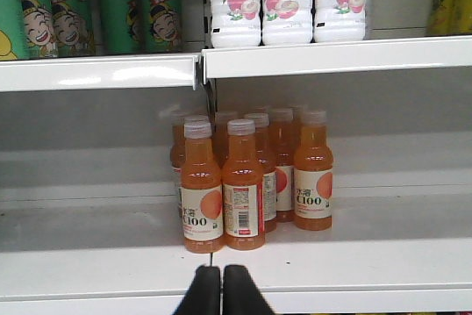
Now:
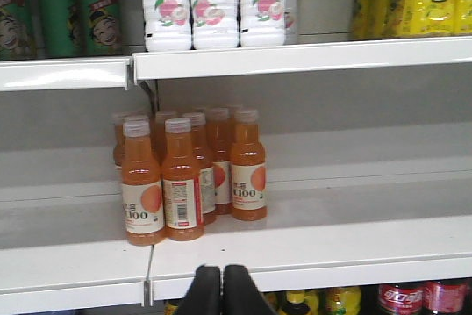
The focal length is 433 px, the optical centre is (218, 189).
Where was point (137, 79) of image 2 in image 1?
[206, 77]
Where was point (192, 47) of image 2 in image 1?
[261, 43]
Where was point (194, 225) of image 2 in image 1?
[255, 233]
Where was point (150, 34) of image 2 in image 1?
[217, 29]
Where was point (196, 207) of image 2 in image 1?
[259, 215]
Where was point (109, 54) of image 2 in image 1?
[169, 51]
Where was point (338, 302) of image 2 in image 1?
out of view
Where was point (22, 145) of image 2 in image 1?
[80, 144]
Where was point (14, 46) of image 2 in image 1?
[74, 42]
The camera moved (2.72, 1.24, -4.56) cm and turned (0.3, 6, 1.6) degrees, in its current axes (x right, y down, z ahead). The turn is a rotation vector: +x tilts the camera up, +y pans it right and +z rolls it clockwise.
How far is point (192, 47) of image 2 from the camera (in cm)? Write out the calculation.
Match in image 1: (261, 43)
Lens distortion: small
Without the rotation = (261, 43) rotated by (-0.3, -6, -1.6) degrees = (211, 46)
Disparity in x = 211 − 192 = 19 px
Pixels from centre = 211 − 218 = -7 px
Depth = (focal length × move right − pixels from centre × move ahead) ÷ disparity = (433 × 2.72 − (-7) × (-4.56)) ÷ 19 = (1177.76 − 31.92) ÷ 19 = 1145.84 ÷ 19 = 60.3 cm
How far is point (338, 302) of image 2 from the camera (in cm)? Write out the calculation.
Match in image 1: out of view, so can't triangulate
Depth by eye ≈ 79.8 cm
